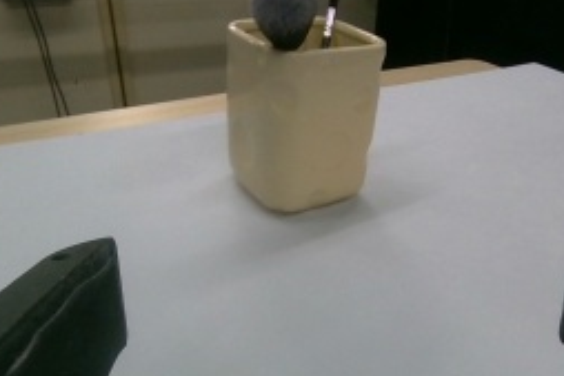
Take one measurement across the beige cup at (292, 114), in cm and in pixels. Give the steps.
True size ~ 9.3 cm
Endpoints: (229, 114), (374, 114)
Apparent size = 374 - 229 = 145 px
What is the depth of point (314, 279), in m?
0.274
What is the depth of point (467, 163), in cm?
40.6
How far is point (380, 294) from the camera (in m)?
0.267
